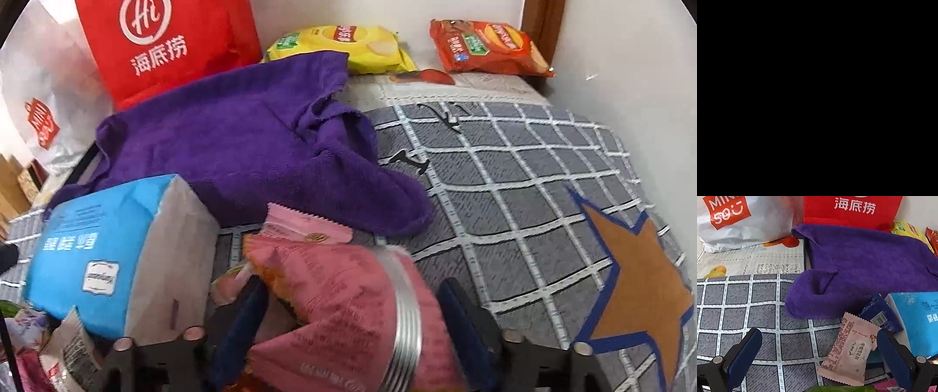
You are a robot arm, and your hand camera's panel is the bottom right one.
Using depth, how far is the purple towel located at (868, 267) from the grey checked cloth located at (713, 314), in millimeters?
275

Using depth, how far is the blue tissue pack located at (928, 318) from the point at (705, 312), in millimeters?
298

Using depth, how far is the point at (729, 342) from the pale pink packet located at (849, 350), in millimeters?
145

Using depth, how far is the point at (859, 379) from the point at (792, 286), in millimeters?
135

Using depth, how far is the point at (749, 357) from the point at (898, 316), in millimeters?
143

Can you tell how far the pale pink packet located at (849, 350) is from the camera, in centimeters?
14.0

